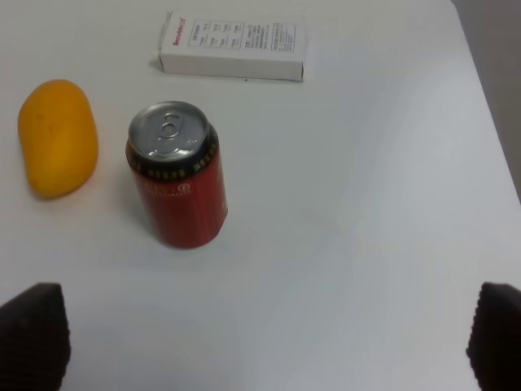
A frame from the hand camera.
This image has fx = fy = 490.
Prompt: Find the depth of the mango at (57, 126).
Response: About 422mm

